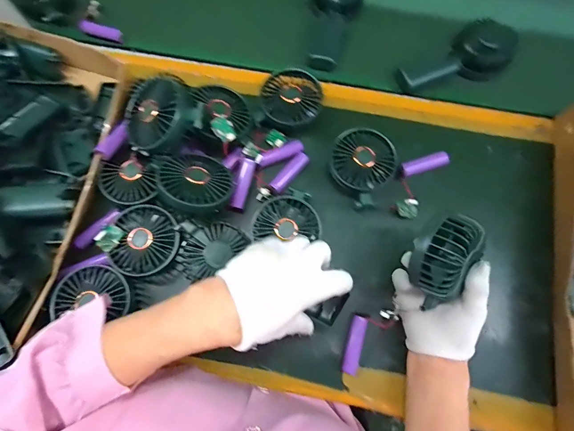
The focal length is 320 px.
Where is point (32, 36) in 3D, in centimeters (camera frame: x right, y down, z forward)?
(-35.5, -25.0, 45.1)

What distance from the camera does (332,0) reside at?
50.8 cm

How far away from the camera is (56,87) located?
449mm

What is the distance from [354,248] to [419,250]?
0.454ft

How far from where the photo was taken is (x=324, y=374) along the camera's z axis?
0.39 metres

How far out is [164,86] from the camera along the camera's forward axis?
1.214 ft

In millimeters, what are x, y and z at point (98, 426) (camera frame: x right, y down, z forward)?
(-151, 168, 258)

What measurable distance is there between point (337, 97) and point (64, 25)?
18.40 inches

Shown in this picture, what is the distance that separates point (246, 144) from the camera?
433 millimetres

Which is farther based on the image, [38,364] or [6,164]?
[6,164]

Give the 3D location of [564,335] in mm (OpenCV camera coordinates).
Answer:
(319, 138, 372)

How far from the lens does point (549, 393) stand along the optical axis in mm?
385

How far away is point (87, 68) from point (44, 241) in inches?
10.17

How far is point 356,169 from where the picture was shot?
419 millimetres

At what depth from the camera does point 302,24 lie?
58.2 centimetres

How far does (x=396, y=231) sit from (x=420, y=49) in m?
0.29

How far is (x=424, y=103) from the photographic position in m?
0.48

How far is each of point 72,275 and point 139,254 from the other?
0.271 ft

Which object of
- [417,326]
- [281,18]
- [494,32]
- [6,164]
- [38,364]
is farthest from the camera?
[281,18]

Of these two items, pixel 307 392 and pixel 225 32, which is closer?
pixel 307 392

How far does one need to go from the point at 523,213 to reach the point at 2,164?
0.67 meters

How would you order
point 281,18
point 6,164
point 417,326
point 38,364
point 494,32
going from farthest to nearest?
1. point 281,18
2. point 494,32
3. point 6,164
4. point 417,326
5. point 38,364

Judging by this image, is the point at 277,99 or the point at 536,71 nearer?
the point at 277,99
